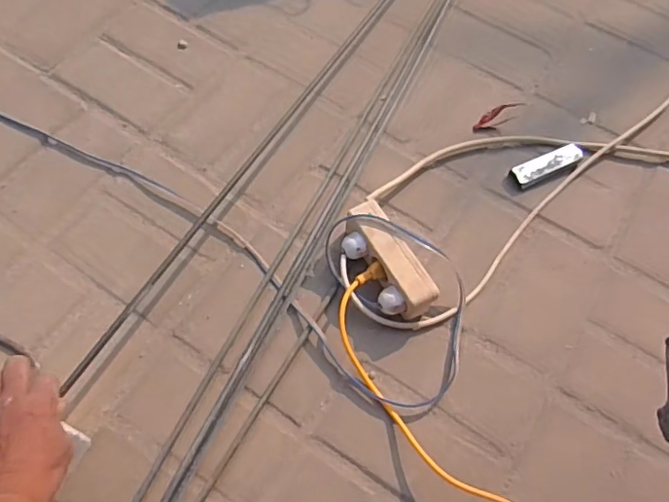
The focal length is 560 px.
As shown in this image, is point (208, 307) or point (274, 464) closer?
point (274, 464)

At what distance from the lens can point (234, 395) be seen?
658 millimetres

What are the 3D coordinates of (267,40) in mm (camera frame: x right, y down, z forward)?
(-110, -347, 924)

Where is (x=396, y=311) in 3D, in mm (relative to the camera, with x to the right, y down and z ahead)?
(76, 75, 687)

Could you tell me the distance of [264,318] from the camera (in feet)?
2.300

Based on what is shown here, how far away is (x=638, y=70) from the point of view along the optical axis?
36.95 inches

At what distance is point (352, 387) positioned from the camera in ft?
2.216

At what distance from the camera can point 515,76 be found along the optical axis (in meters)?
0.927

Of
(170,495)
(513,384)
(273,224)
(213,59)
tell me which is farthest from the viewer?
(213,59)

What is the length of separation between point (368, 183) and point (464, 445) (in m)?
0.370

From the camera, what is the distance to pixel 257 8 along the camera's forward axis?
3.151 ft

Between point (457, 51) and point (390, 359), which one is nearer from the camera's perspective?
point (390, 359)

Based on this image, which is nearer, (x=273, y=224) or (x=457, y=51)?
(x=273, y=224)

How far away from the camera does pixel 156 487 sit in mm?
609

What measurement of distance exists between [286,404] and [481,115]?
53.3 cm

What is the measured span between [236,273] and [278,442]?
0.218 metres

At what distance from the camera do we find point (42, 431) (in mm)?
499

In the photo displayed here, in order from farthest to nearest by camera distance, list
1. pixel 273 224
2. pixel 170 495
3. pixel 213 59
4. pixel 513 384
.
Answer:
pixel 213 59
pixel 273 224
pixel 513 384
pixel 170 495

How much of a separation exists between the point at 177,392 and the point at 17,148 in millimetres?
426

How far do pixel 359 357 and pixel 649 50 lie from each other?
0.756 m

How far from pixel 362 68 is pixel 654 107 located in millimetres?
469

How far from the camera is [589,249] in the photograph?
0.781 meters

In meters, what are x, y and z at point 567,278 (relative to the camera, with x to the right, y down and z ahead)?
(0.317, 0.038, 0.761)
